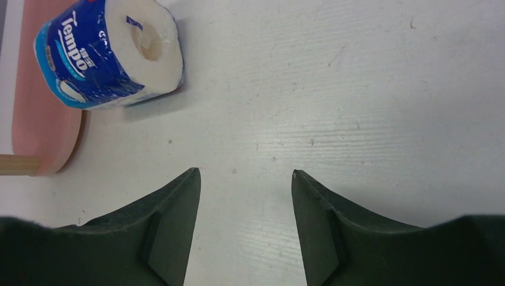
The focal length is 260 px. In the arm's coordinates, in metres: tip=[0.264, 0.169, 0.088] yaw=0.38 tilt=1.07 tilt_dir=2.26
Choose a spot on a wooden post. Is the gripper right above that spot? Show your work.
Wooden post: pixel (16, 165)
Spot straight below the gripper: (294, 174)
Gap right in the image ≈ -0.376 m
Gap up in the image ≈ 0.009 m
Image right, in the arm's axes = (cos(yaw), sin(yaw)) = (cos(0.38), sin(0.38)) = (0.929, 0.371)
Image up, in the arm's axes = (-sin(yaw), cos(yaw)) = (-0.371, 0.929)
Move = gap right × image right + gap up × image up = -0.376 × (0.929, 0.371) + 0.009 × (-0.371, 0.929) = (-0.353, -0.131) m
Target = tip + move = (0.264, 0.169) + (-0.353, -0.131) = (-0.089, 0.038) m
Distance to move = √((-0.353)² + (-0.131)²) = 0.377 m
Lined up (within 0.02 m)? 0.377 ≥ 0.02, so no
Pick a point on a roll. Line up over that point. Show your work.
Roll: pixel (108, 47)
Spot straight below the gripper: (294, 174)
Gap right in the image ≈ -0.134 m
Gap up in the image ≈ 0.106 m
Image right, in the arm's axes = (cos(yaw), sin(yaw)) = (cos(0.38), sin(0.38)) = (0.929, 0.371)
Image up, in the arm's axes = (-sin(yaw), cos(yaw)) = (-0.371, 0.929)
Move = gap right × image right + gap up × image up = -0.134 × (0.929, 0.371) + 0.106 × (-0.371, 0.929) = (-0.164, 0.049) m
Target = tip + move = (0.264, 0.169) + (-0.164, 0.049) = (0.100, 0.218) m
Distance to move = √((-0.164)² + 0.049²) = 0.171 m
Already lined up (within 0.02 m)? 0.171 ≥ 0.02, so no
